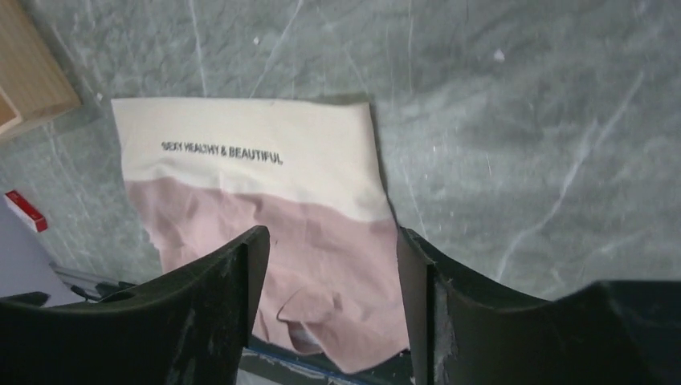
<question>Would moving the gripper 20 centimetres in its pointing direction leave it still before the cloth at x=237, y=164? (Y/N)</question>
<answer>N</answer>
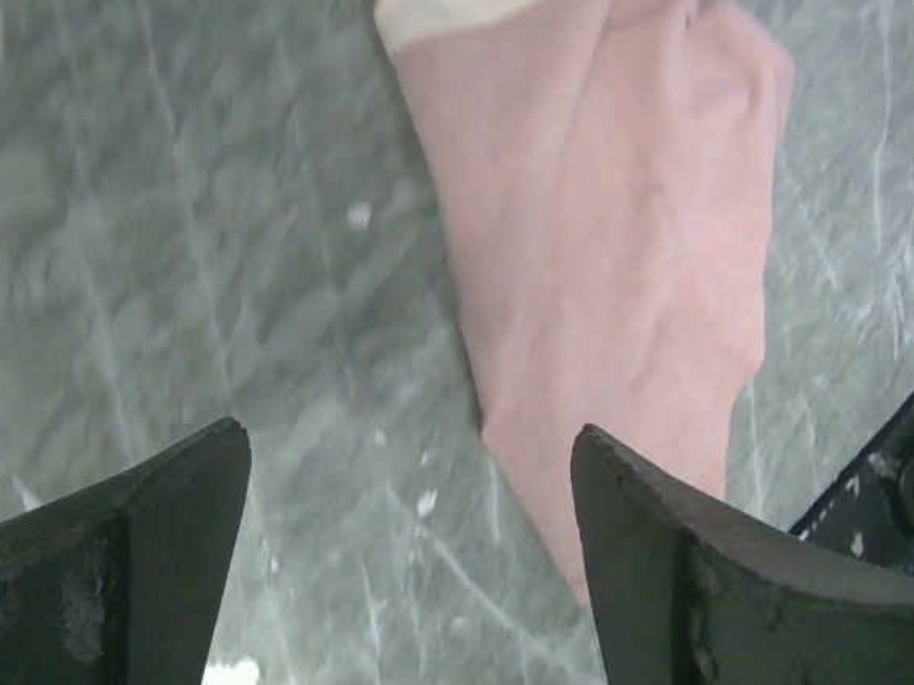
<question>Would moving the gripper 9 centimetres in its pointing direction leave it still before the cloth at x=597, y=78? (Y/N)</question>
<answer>Y</answer>
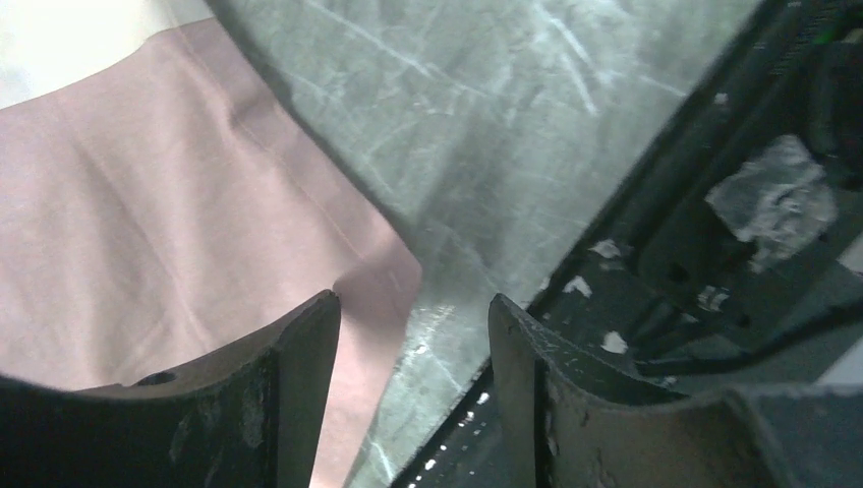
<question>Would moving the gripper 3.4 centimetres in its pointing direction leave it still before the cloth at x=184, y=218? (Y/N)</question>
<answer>N</answer>
